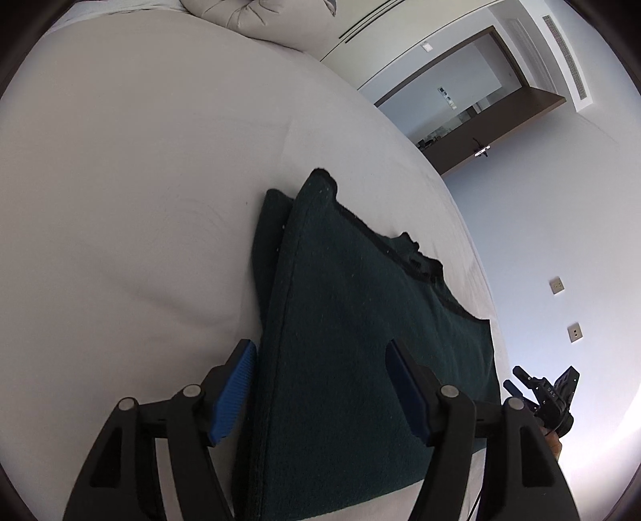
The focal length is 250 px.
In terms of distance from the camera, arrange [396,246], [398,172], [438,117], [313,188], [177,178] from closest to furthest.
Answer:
[177,178] → [313,188] → [396,246] → [398,172] → [438,117]

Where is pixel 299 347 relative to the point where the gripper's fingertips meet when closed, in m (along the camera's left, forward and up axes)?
(0.012, 0.003, -0.004)

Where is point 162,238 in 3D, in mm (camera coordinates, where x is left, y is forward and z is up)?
(90, 117, 23)

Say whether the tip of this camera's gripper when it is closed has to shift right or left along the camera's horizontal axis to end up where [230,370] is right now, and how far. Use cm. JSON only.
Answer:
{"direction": "left", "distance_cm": 3.5}

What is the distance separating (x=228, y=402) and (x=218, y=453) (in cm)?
4.7

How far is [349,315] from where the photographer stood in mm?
170

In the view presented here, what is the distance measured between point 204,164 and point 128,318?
12.7cm

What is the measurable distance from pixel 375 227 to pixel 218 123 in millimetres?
216

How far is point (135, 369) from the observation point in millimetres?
82

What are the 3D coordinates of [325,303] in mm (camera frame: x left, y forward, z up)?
(-3, 160, -17)

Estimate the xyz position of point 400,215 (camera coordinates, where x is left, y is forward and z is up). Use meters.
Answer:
(-0.129, 0.380, 0.103)

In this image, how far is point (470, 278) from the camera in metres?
0.592

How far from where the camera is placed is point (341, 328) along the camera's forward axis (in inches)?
6.28

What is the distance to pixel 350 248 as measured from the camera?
21.1cm

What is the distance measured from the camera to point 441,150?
77.82 inches

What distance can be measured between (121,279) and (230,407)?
0.083 meters

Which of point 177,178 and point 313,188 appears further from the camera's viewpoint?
point 313,188

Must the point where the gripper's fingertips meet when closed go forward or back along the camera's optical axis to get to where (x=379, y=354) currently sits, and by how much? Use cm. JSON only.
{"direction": "forward", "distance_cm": 4.1}

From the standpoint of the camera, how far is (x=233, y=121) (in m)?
0.203

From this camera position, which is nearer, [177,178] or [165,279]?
[165,279]

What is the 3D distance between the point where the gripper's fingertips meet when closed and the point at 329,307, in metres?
0.035

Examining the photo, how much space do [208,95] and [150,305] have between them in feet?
0.785

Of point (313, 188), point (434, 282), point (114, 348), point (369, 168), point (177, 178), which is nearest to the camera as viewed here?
point (114, 348)

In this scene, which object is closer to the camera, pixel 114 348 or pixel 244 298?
pixel 114 348

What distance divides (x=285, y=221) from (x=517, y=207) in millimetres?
1935

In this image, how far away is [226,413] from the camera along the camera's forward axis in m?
0.071

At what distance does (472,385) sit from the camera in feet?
0.911
